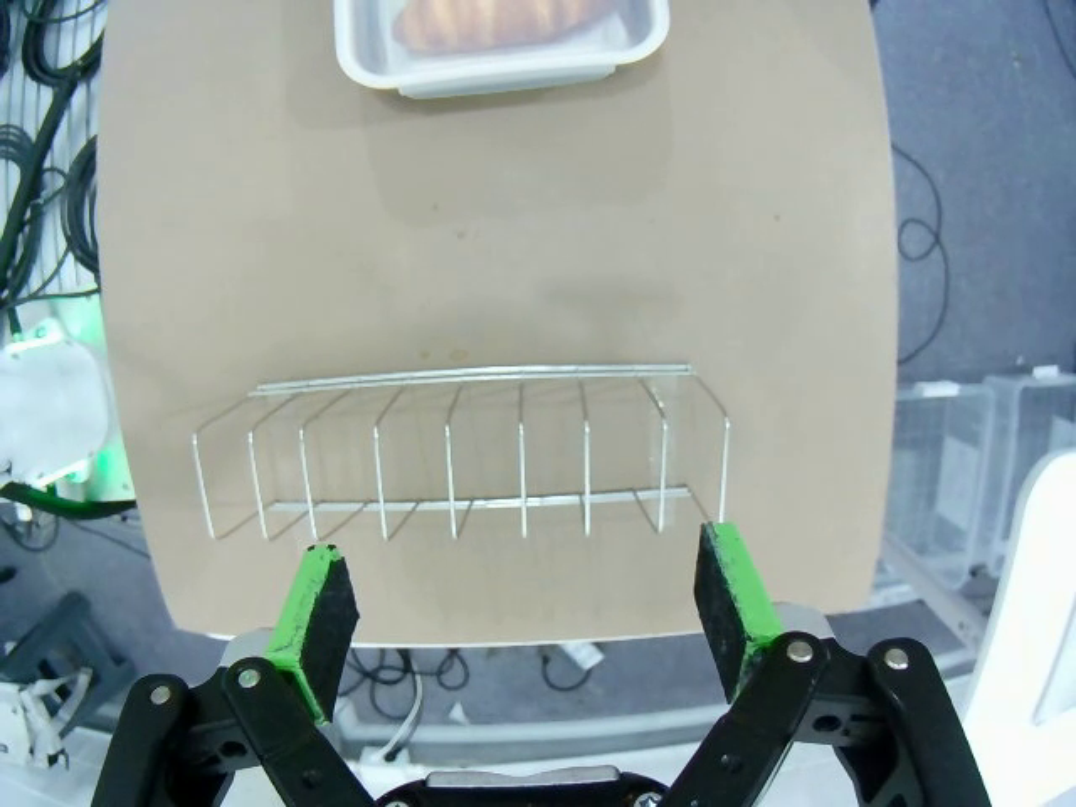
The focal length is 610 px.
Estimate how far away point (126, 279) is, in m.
0.386
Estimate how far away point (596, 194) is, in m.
0.373
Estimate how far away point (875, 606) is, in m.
1.436
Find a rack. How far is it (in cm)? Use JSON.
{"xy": [427, 454], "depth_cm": 41.2}
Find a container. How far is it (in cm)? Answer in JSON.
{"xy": [406, 46], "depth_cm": 34.2}
